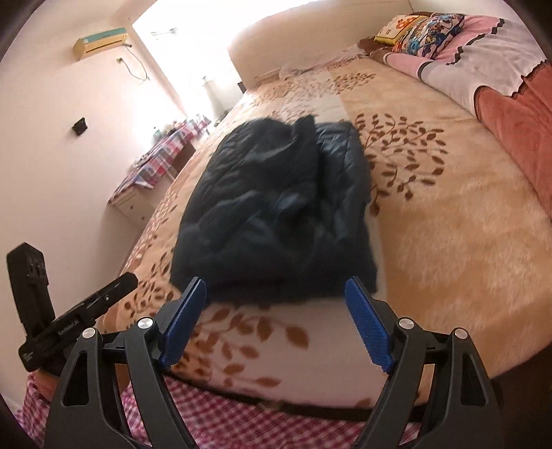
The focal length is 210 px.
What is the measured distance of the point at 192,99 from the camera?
2.420 metres

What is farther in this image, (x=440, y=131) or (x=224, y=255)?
(x=440, y=131)

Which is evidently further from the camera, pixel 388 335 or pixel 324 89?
pixel 324 89

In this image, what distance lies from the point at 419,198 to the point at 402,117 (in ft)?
0.939

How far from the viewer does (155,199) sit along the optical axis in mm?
1459

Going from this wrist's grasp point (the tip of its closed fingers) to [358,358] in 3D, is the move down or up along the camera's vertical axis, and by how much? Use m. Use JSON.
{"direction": "down", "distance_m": 0.101}

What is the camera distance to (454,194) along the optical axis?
231 mm

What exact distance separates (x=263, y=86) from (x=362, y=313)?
1747mm

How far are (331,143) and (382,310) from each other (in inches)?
9.75

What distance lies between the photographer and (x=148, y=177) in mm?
1332

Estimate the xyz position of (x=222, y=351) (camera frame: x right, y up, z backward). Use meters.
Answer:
(-0.073, -0.169, -0.247)

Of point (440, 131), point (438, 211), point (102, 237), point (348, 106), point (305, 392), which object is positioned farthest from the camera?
point (102, 237)

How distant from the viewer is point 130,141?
159.6 cm

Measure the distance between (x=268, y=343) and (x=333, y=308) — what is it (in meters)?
0.091

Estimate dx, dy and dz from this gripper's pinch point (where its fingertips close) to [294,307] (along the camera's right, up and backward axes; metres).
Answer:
(0.021, -0.064, -0.121)

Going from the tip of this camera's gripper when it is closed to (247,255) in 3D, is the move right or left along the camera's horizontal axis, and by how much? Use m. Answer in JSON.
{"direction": "left", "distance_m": 0.032}

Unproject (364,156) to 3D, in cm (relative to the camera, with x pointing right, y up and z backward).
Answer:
(11.7, 9.4, -25.7)

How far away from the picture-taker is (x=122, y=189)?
1335mm

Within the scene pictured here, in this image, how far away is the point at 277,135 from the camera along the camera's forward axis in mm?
291

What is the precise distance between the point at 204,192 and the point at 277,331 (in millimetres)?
219

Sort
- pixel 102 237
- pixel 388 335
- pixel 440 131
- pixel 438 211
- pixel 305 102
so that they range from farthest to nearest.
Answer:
1. pixel 102 237
2. pixel 305 102
3. pixel 440 131
4. pixel 438 211
5. pixel 388 335

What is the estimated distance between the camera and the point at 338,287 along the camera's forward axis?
23.8 cm

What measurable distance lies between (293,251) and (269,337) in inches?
4.73

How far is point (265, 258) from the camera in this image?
21.5cm

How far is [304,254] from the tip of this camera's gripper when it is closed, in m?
0.077

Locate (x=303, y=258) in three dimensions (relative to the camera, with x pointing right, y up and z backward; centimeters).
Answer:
(2.6, -3.0, -20.1)

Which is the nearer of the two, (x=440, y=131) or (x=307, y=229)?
(x=307, y=229)
